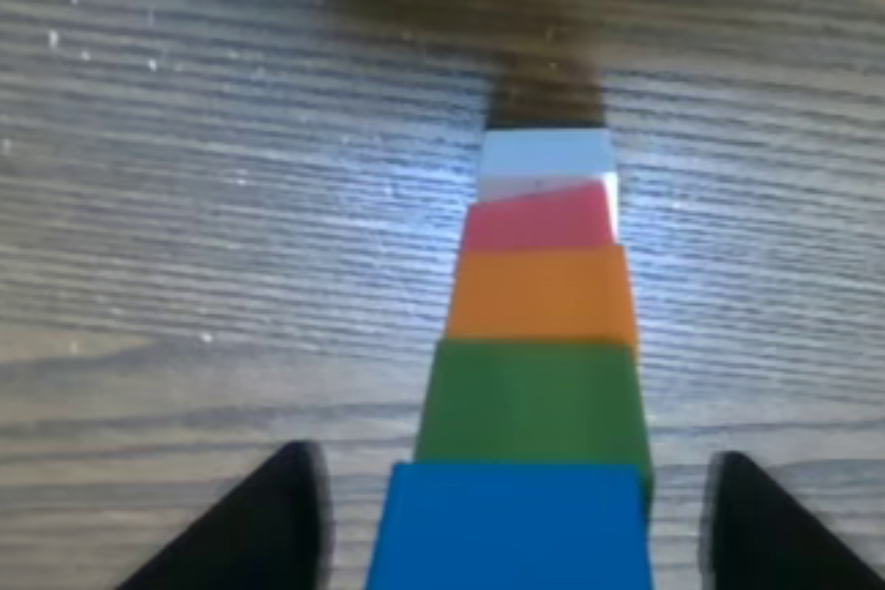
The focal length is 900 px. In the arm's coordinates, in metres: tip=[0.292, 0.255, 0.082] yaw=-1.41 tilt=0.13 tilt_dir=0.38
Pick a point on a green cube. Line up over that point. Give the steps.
Green cube: pixel (528, 402)
Where the gripper would land: (532, 196)
Error right in the image: about 0.002 m
Error up in the image: about 0.006 m (as if seen from straight overhead; perspective puts the point's pixel below the landing spot)
Image right, in the arm's axes = (cos(yaw), sin(yaw)) = (cos(-1.41), sin(-1.41)) = (0.160, -0.987)
Image up, in the arm's axes = (-sin(yaw), cos(yaw)) = (0.987, 0.160)
Move = error right * image right + error up * image up = 0.002 * (0.160, -0.987) + 0.006 * (0.987, 0.160) = (0.006, -0.001) m
Target = tip + move = (0.292, 0.255) + (0.006, -0.001) = (0.298, 0.254) m
Length of the move = sqrt(0.006^2 + (-0.001)^2) = 0.006 m
Already lined up (within 0.02 m)? 0.006 < 0.02, so yes
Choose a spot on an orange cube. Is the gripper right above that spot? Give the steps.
Orange cube: pixel (542, 293)
Where the gripper would land: (532, 196)
Error right in the image: about 0.004 m
Error up in the image: about 0.010 m (as if seen from straight overhead; perspective puts the point's pixel below the landing spot)
Image right, in the arm's axes = (cos(yaw), sin(yaw)) = (cos(-1.41), sin(-1.41)) = (0.160, -0.987)
Image up, in the arm's axes = (-sin(yaw), cos(yaw)) = (0.987, 0.160)
Move = error right * image right + error up * image up = 0.004 * (0.160, -0.987) + 0.010 * (0.987, 0.160) = (0.011, -0.002) m
Target = tip + move = (0.292, 0.255) + (0.011, -0.002) = (0.303, 0.253) m
Length of the move = sqrt(0.011^2 + (-0.002)^2) = 0.011 m
Lined up (within 0.02 m)? 0.011 < 0.02, so yes
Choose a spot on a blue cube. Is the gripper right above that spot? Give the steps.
Blue cube: pixel (512, 583)
Where the gripper would land: (532, 196)
Error right in the image: about 0.001 m
Error up in the image: about 0.007 m (as if seen from straight overhead; perspective puts the point's pixel below the landing spot)
Image right, in the arm's axes = (cos(yaw), sin(yaw)) = (cos(-1.41), sin(-1.41)) = (0.160, -0.987)
Image up, in the arm's axes = (-sin(yaw), cos(yaw)) = (0.987, 0.160)
Move = error right * image right + error up * image up = 0.001 * (0.160, -0.987) + 0.007 * (0.987, 0.160) = (0.007, 0.000) m
Target = tip + move = (0.292, 0.255) + (0.007, 0.000) = (0.299, 0.255) m
Length of the move = sqrt(0.007^2 + 0.000^2) = 0.007 m
Lined up (within 0.02 m)? 0.007 < 0.02, so yes
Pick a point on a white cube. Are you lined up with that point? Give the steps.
White cube: pixel (547, 154)
Where the gripper would land: (532, 196)
Error right in the image: about 0.003 m
Error up in the image: about 0.015 m
Image right, in the arm's axes = (cos(yaw), sin(yaw)) = (cos(-1.41), sin(-1.41)) = (0.160, -0.987)
Image up, in the arm's axes = (-sin(yaw), cos(yaw)) = (0.987, 0.160)
Move = error right * image right + error up * image up = 0.003 * (0.160, -0.987) + 0.015 * (0.987, 0.160) = (0.015, -0.001) m
Target = tip + move = (0.292, 0.255) + (0.015, -0.001) = (0.307, 0.254) m
Length of the move = sqrt(0.015^2 + (-0.001)^2) = 0.015 m
Lined up (within 0.02 m)? 0.015 < 0.02, so yes
